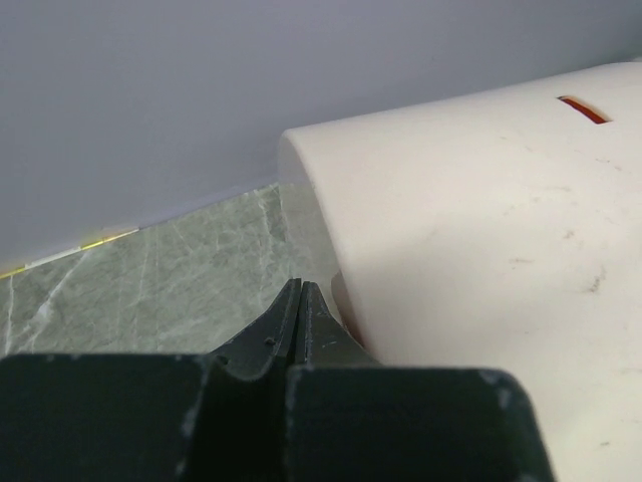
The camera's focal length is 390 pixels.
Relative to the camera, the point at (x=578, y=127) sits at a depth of 5.4in.
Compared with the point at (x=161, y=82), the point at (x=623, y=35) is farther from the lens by 7.5in.
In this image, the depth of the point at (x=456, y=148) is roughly 5.2in.
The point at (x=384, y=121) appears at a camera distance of 5.8in.
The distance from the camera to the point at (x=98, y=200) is 12.6in.
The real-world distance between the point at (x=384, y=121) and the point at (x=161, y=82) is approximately 6.6in.
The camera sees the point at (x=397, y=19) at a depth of 11.1in.
